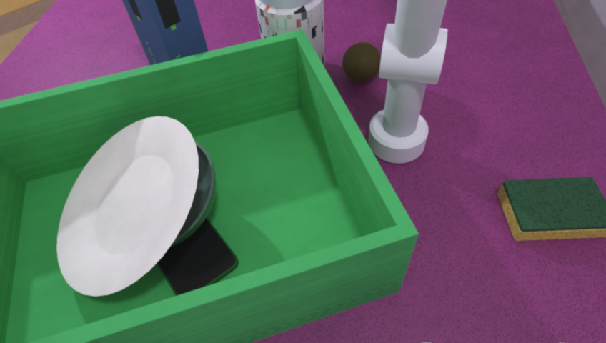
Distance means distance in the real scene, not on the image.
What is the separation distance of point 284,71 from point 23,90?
0.440 metres

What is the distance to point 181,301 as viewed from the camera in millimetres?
299

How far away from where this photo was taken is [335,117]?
418mm

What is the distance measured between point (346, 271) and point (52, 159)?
408 millimetres

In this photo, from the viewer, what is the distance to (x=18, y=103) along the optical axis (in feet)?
1.465

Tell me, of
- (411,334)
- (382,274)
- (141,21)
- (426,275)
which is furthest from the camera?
(141,21)

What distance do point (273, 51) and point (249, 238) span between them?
0.739ft

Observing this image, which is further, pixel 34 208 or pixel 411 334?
pixel 34 208

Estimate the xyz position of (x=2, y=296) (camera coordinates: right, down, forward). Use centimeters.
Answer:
(-30.8, 12.9, 42.0)

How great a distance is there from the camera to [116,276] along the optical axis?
384 mm

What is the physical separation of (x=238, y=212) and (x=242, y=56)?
0.608 ft

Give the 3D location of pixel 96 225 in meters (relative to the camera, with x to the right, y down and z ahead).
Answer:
(-0.225, 0.059, 0.445)

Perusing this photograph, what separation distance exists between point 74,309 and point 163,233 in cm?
14.0

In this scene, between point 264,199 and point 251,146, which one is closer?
point 264,199

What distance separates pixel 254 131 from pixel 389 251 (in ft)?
0.968

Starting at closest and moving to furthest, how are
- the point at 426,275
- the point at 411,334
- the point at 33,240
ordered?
the point at 411,334 < the point at 426,275 < the point at 33,240

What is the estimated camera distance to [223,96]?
0.525 meters

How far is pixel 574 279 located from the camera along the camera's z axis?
41.3cm

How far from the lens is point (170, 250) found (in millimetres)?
448

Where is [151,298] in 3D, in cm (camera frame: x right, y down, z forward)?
(-15.6, 13.1, 42.4)

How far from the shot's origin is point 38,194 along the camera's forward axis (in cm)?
51.7

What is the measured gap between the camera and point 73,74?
66.8cm

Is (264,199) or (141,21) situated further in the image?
(141,21)
